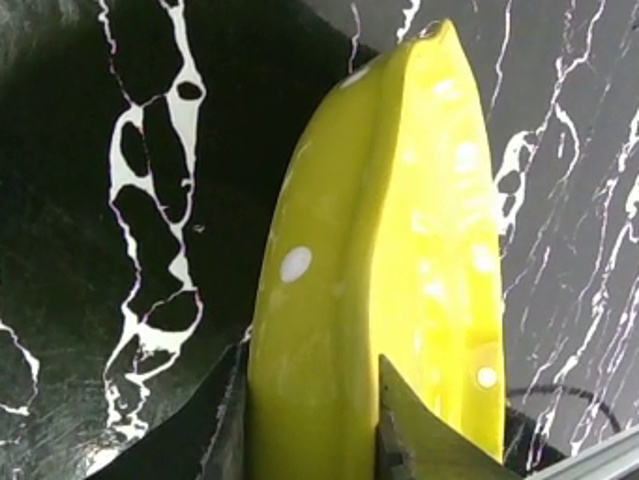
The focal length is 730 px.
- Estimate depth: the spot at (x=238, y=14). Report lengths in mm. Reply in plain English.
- From the lens, the spot at (x=238, y=14) is about 182 millimetres away.
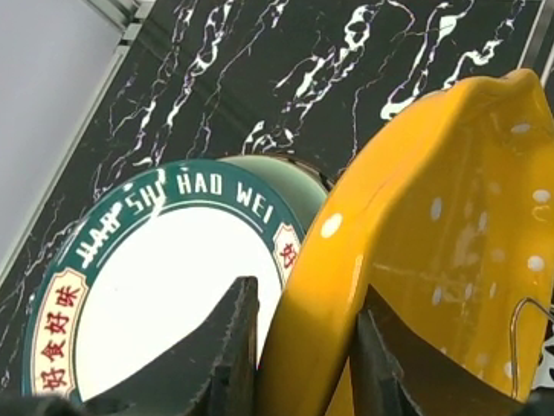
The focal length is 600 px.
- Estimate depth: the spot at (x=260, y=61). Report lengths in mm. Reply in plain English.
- From the lens, the spot at (x=260, y=61) is about 525 millimetres away.
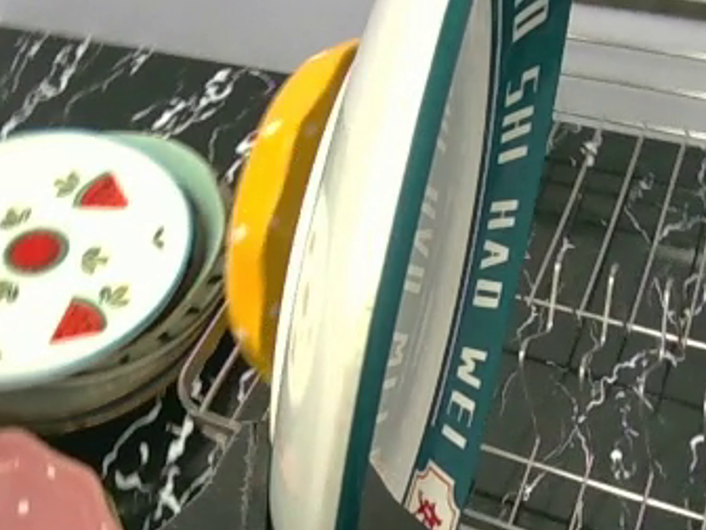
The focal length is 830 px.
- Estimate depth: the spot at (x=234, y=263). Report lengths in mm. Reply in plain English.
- From the lens, the spot at (x=234, y=263) is about 367 millimetres away.
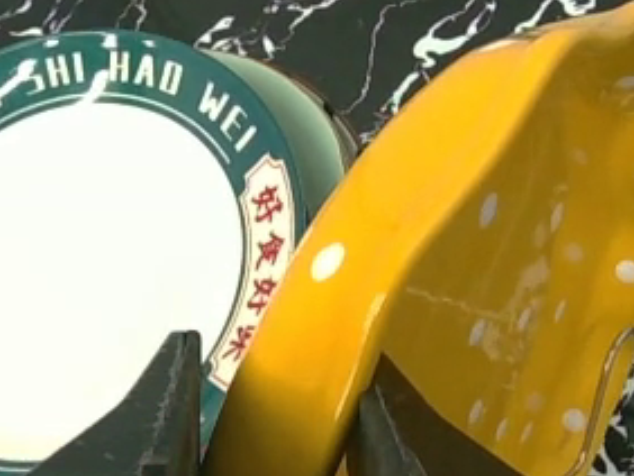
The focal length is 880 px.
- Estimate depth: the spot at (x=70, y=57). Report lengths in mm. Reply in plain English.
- From the lens, the spot at (x=70, y=57) is about 362 millimetres away.
